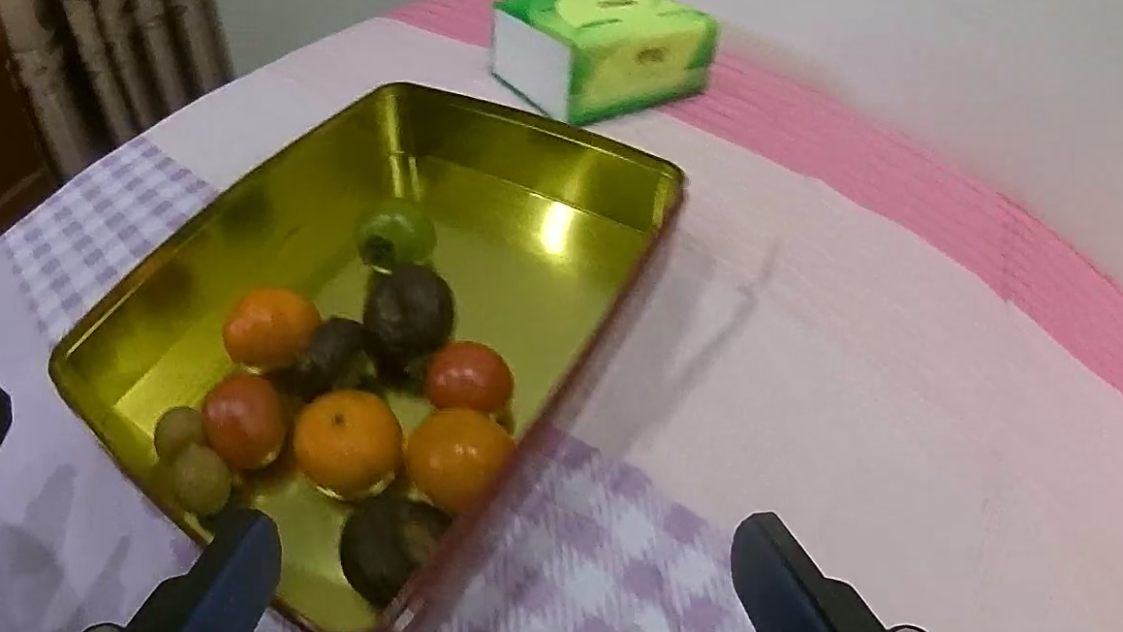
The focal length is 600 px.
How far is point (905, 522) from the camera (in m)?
0.20
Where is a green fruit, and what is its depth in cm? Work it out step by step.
Pixel: (395, 232)
Opposite edges: (357, 245), (432, 223)
Apparent span = sqrt((432 - 357)^2 + (245 - 223)^2) = 78 px
True span ≈ 3.5 cm
Depth = focal length * true span / apparent span = 600 * 3.5 / 78 = 26.9 cm
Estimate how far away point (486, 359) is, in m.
0.22
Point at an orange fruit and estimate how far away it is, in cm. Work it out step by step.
Pixel: (347, 442)
Opposite edges: (293, 436), (401, 452)
Apparent span = sqrt((401 - 293)^2 + (452 - 436)^2) = 109 px
True span ≈ 3.8 cm
Depth = focal length * true span / apparent span = 600 * 3.8 / 109 = 20.9 cm
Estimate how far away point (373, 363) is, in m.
0.24
